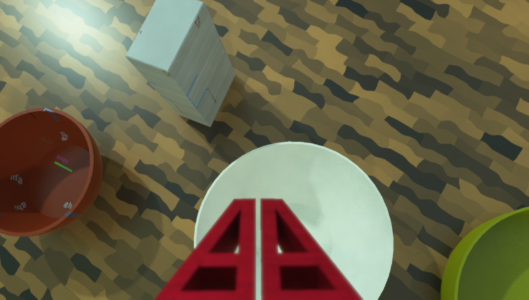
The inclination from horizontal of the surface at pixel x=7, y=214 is 70°.
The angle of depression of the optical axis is 73°.
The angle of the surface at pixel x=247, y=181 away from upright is 41°.
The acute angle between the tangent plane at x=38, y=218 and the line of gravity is 30°.
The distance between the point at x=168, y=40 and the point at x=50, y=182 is 7.5 inches.
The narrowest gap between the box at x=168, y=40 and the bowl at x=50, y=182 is 2.6 inches.
